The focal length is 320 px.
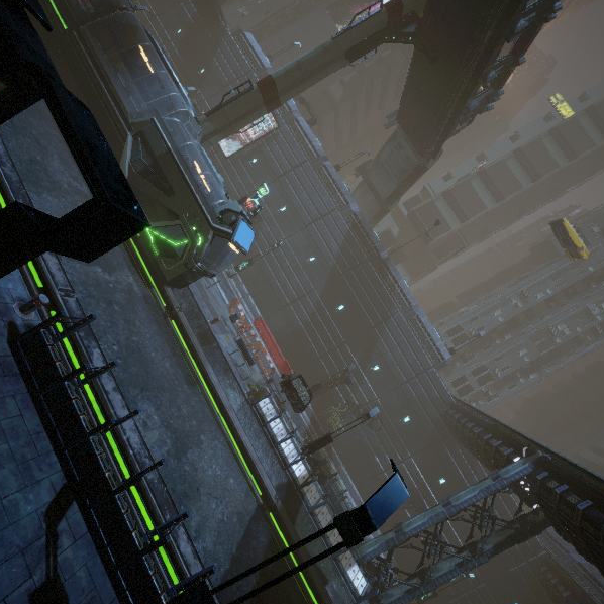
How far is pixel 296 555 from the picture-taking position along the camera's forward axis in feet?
47.1

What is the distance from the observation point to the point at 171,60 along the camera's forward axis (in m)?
36.2

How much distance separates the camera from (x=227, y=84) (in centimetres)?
3522

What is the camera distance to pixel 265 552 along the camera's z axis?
1298 cm

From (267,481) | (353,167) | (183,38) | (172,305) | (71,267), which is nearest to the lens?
(71,267)

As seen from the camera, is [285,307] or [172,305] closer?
[172,305]

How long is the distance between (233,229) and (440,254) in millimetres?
43682

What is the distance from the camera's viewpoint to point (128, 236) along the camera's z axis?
6.39 meters

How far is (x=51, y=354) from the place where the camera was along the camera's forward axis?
661 cm

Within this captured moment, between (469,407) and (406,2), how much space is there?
28.7m

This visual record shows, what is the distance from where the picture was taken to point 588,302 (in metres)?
41.8

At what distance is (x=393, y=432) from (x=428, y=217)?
3260 centimetres

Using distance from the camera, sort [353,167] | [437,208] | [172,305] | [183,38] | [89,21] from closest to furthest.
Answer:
[172,305], [89,21], [183,38], [437,208], [353,167]

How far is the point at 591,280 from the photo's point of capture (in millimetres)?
43348

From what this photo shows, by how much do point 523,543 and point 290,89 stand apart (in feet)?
134

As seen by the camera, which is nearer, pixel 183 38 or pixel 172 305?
pixel 172 305

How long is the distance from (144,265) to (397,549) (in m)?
32.0

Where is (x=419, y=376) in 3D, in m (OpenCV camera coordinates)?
(11.07, 6.98, 30.01)

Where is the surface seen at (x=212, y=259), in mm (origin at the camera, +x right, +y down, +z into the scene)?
(-4735, -2275, 17332)

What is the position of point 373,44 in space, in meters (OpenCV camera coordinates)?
(4.55, -16.35, 20.56)

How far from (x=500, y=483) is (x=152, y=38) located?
1173 inches

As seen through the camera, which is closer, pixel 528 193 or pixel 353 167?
pixel 528 193

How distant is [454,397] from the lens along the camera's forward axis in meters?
29.6
